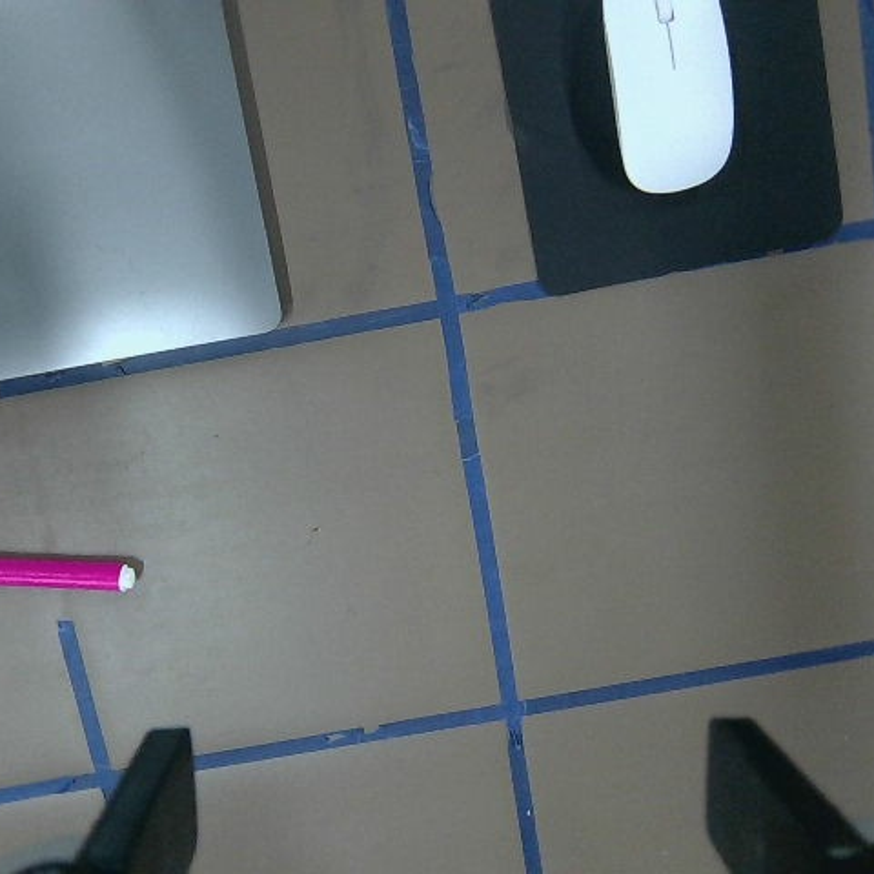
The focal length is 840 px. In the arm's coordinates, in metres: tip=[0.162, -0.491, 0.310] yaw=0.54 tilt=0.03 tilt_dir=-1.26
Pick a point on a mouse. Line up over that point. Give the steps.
Mouse: at (667, 53)
Going straight down, the gripper lands at: (409, 471)
Error right in the image ≈ 0.130 m
Error up in the image ≈ 0.211 m
Image right, in the arm's axes = (cos(yaw), sin(yaw)) = (cos(0.54), sin(0.54)) = (0.858, 0.514)
Image up, in the arm's axes = (-sin(yaw), cos(yaw)) = (-0.514, 0.858)
Move = error right × image right + error up × image up = 0.130 × (0.858, 0.514) + 0.211 × (-0.514, 0.858) = (0.003, 0.248) m
Goal = tip + move = (0.162, -0.491) + (0.003, 0.248) = (0.165, -0.243) m
Distance to move = √(0.003² + 0.248²) = 0.248 m
Already lined up (within 0.02 m)? 0.248 ≥ 0.02, so no
